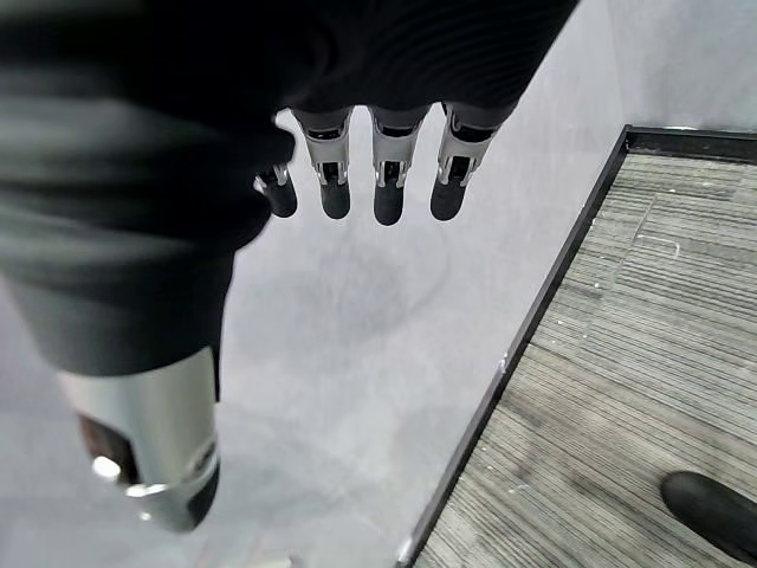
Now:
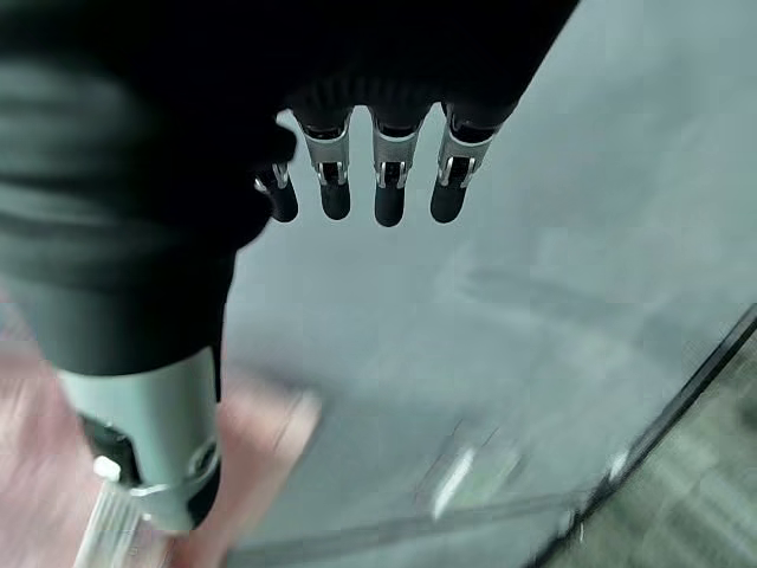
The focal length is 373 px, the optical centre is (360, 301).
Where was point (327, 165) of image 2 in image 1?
on the gripper
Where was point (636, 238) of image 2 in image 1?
[397, 327]
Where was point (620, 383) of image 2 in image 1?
[407, 455]
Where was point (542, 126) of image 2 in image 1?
[299, 231]
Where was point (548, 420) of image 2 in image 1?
[344, 497]
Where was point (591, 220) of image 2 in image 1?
[356, 310]
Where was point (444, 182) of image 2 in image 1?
on the gripper
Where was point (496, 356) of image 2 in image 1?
[280, 434]
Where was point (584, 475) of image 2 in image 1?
[389, 551]
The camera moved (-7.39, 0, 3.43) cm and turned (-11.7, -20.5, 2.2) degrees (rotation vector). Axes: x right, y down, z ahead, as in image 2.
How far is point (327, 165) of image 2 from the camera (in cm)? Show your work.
In image 1: it moves with the camera, so can't triangulate
Depth ≈ 14.9 cm
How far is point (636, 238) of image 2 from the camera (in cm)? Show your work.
In image 1: (397, 327)
Lens distortion: small
With the camera's turn undone = (397, 327) rotated by (11.7, 20.5, -2.2) degrees = (544, 244)
Parallax in x = 544 − 636 = -92 px
Pixels from centre = 544 − 360 = 184 px
Depth = (focal length × move right − pixels from centre × move ahead) / parallax = (373 × (-7.39) − 184 × 3.43) / (-92) = (-2756.47 − 631.12) / (-92) = -3387.59 / (-92) = 36.8 cm
